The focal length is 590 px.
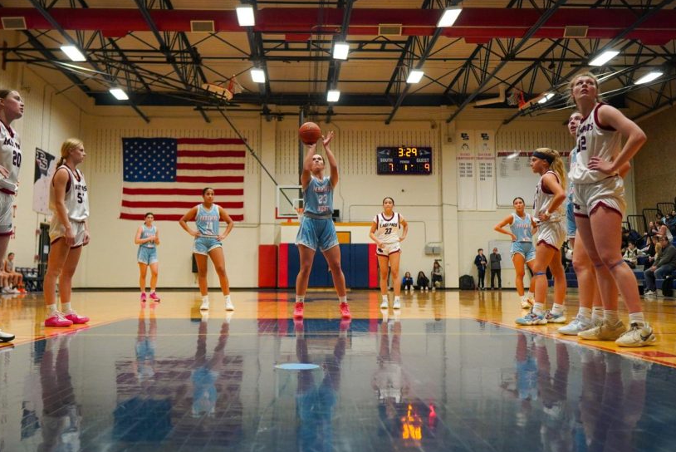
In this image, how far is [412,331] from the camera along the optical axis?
5624 millimetres

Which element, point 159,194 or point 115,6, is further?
point 159,194

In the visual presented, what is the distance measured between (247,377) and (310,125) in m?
3.90

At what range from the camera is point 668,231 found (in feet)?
57.2

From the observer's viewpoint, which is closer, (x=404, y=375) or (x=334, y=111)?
(x=404, y=375)

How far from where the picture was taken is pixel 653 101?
73.3 ft

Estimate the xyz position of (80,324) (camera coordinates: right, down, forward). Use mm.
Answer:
(-2690, 1023, 6113)

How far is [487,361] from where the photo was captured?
3.68 meters

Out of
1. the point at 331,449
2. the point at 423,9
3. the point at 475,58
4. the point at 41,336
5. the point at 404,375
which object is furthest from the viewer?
the point at 475,58

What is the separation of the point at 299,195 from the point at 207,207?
44.7 feet

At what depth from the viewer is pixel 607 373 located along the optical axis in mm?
3225

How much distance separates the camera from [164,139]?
2303 centimetres

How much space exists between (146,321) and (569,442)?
18.4 ft

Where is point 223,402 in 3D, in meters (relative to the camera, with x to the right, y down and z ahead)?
(-0.47, 0.72, 2.43)

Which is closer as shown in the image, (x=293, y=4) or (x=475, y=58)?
(x=293, y=4)

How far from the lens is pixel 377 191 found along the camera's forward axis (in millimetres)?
23722

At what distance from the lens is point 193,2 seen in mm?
16134

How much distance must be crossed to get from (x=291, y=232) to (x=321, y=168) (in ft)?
51.1

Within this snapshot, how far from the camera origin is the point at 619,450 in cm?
183

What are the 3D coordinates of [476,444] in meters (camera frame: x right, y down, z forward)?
(0.42, 0.67, 1.87)

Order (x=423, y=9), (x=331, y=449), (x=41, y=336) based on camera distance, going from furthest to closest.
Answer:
(x=423, y=9)
(x=41, y=336)
(x=331, y=449)

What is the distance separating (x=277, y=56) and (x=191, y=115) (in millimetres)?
5661

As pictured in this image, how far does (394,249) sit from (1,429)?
7.60m
